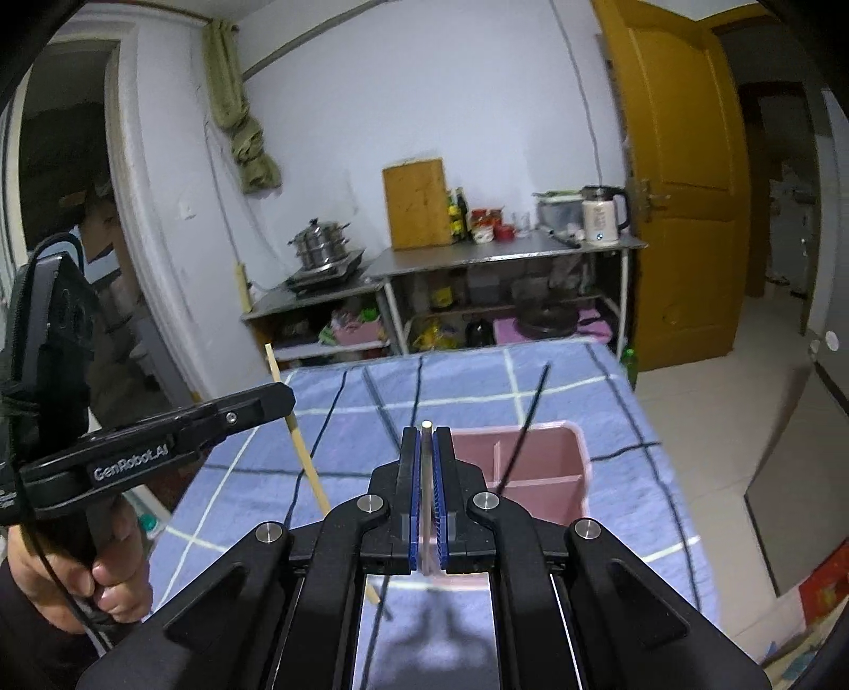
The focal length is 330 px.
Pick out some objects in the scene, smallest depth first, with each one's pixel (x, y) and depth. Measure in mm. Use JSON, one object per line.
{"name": "pink plastic box", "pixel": [574, 460], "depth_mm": 245}
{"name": "white electric kettle", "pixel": [601, 227], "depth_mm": 1048}
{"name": "green bottle", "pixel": [629, 360], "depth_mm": 1285}
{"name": "black frying pan", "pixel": [547, 320], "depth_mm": 1353}
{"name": "stainless steel pot", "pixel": [319, 245], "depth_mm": 1355}
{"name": "pink plastic box", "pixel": [359, 333], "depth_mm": 1387}
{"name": "wooden cutting board", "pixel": [415, 192], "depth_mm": 1443}

